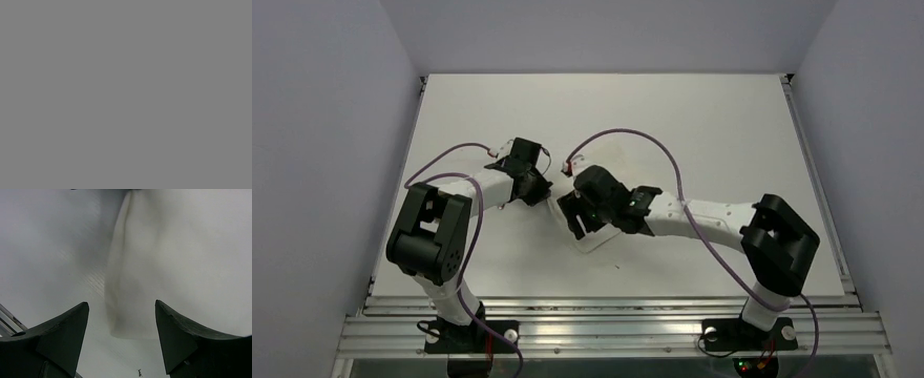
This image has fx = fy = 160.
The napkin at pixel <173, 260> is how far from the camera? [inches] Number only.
7.9
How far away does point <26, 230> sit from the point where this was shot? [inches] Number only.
8.5
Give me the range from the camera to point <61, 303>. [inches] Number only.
8.9
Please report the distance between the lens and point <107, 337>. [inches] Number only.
8.9
